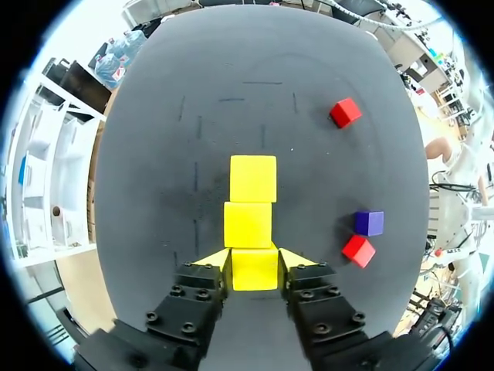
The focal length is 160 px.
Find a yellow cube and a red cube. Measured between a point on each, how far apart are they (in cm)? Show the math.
Yellow cube: pixel (252, 173), depth ≈ 10.4 cm
Red cube: pixel (359, 250), depth ≈ 15.9 cm
Gap in the image plane ≈ 15.6 cm
Depth gap = 15.9 - 10.4 = 5.5 cm
Distance = √(gap in the image plane² + depth gap²) = √(15.6² + 5.5²) = 16.5 cm
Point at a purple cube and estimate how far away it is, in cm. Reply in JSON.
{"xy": [369, 222], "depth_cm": 16.2}
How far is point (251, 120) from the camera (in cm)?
19.9
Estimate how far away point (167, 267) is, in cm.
18.2
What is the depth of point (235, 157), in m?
0.105
